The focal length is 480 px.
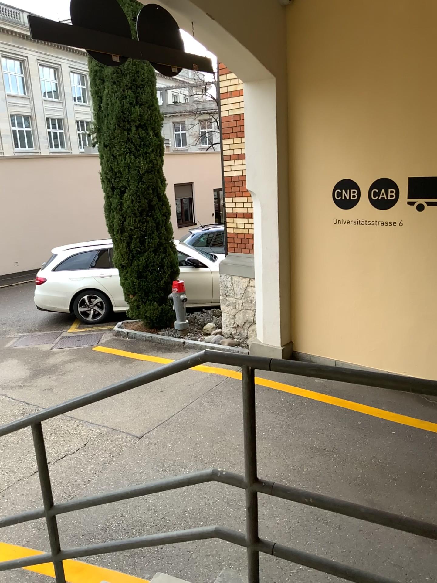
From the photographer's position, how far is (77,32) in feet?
11.5

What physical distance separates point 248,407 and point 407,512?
104 inches

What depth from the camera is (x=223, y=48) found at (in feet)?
15.3

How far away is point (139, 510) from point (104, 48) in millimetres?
3495

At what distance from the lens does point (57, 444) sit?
4582mm

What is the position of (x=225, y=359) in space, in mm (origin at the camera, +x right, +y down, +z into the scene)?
(26, 245, 1584)

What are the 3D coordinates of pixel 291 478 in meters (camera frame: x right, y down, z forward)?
(0.59, 1.54, 3.85)

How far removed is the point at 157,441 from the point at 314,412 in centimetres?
159

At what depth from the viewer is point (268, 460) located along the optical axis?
13.4 feet

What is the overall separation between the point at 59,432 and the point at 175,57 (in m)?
3.74

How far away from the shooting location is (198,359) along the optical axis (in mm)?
1697

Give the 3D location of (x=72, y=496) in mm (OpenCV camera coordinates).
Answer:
(-1150, 1678, 3836)

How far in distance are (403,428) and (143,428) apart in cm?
246

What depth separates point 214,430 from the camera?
4.54 meters

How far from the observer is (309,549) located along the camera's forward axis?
3086 millimetres

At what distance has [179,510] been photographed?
3.47 metres

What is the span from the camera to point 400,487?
3.69 metres

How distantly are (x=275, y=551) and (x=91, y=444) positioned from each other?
3266mm
